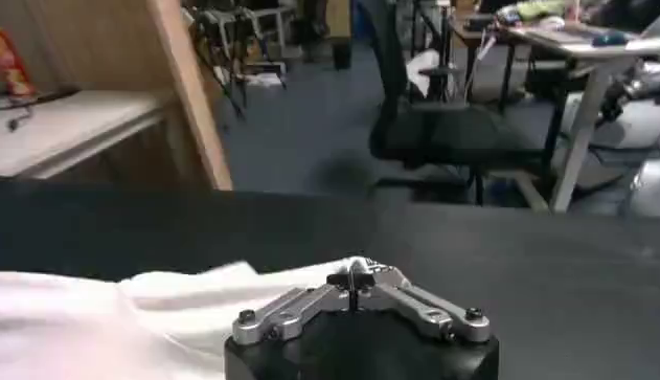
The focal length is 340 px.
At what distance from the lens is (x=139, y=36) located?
1241mm

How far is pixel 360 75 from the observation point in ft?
15.254

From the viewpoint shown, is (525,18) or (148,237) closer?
(148,237)

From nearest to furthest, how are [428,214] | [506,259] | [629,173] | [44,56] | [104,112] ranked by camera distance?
[506,259] < [428,214] < [104,112] < [44,56] < [629,173]

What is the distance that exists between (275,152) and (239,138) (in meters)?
0.533

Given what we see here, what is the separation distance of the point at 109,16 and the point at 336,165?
153.6 centimetres

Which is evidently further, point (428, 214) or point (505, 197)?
point (505, 197)

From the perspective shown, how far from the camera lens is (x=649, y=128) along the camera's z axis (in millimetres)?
2108

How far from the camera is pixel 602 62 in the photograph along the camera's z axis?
1024mm

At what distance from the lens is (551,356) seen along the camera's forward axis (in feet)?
0.774

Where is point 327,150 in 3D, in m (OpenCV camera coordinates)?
(-0.016, -0.308, 2.672)

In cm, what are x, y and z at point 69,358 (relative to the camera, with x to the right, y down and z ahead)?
(-20.0, 12.9, 25.8)

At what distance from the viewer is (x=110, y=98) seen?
3.561 feet

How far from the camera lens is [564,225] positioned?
35.7cm

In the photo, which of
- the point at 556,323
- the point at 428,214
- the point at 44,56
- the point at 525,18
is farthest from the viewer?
the point at 525,18

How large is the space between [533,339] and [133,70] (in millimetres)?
1493

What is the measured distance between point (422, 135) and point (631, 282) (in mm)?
1118

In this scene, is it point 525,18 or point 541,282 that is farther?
point 525,18

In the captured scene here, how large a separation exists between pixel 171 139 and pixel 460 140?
1.088m

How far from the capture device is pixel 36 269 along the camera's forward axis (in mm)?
370

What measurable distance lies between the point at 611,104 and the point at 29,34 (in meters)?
2.308

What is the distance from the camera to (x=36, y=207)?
0.491 metres

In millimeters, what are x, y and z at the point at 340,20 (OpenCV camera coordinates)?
(193, -3098, 6267)
